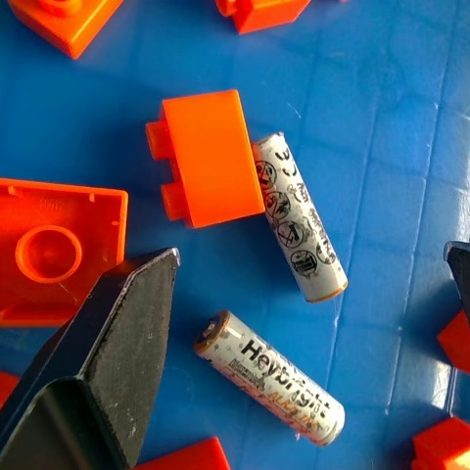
Operator: Tell me how wide the battery near (228,343) is. Use cm.
Robot: My estimate is 1.4 cm.
